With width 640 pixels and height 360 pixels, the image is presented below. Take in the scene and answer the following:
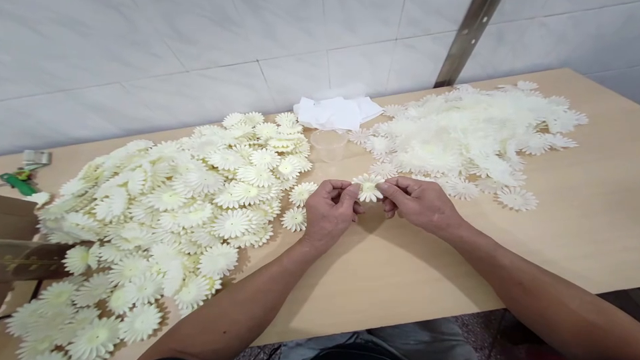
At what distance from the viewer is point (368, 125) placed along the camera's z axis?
0.51 meters

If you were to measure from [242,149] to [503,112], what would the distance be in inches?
19.52

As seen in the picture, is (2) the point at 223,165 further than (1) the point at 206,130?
No

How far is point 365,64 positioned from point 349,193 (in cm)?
42.7

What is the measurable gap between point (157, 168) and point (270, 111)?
1.142 feet

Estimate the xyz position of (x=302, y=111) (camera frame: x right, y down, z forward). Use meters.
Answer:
(-0.043, -0.222, 0.522)

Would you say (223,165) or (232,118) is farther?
(232,118)

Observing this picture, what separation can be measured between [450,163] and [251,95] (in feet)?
1.61

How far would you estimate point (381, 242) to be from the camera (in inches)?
13.00

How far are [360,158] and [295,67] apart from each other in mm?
308

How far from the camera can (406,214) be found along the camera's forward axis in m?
0.29

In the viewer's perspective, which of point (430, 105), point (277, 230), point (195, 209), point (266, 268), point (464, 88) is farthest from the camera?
point (464, 88)

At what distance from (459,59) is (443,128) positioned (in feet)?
1.00

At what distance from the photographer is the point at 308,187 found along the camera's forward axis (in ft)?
1.30

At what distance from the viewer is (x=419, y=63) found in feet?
1.68

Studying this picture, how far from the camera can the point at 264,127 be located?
50.0 cm

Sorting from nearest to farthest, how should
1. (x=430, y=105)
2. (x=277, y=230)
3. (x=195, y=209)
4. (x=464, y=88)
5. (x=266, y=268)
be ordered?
(x=266, y=268) < (x=195, y=209) < (x=277, y=230) < (x=430, y=105) < (x=464, y=88)

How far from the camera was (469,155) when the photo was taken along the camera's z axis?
37.2 centimetres

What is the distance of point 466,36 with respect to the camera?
0.46 metres

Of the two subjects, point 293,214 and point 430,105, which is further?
point 430,105

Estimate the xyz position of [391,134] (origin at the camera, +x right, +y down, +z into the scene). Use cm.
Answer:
(15.4, -12.9, 45.4)

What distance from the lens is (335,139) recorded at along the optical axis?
0.48m

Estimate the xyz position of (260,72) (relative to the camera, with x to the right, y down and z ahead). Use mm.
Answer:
(-133, -316, 477)
